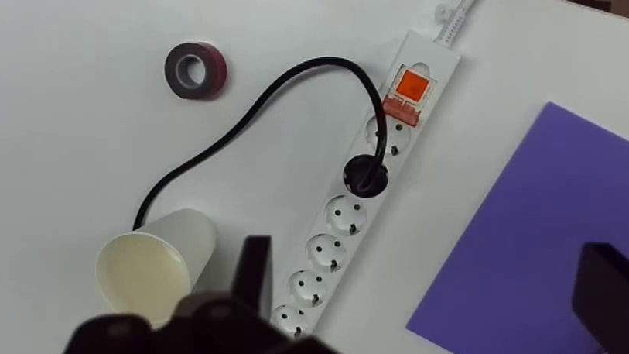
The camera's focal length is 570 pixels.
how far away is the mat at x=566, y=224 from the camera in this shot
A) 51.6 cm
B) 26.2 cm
A)

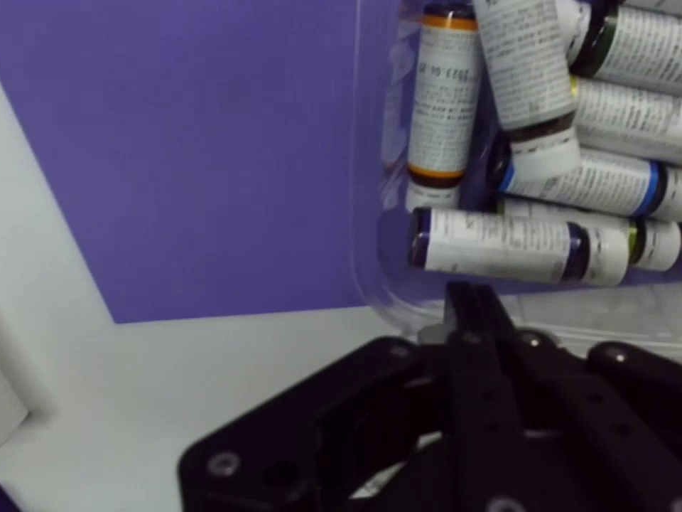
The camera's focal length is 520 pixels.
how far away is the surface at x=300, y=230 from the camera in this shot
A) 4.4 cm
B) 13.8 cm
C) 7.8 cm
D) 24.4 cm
D)

